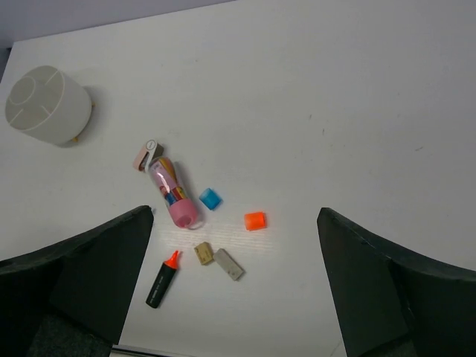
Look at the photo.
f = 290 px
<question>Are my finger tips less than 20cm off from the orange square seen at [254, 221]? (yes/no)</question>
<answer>No.</answer>
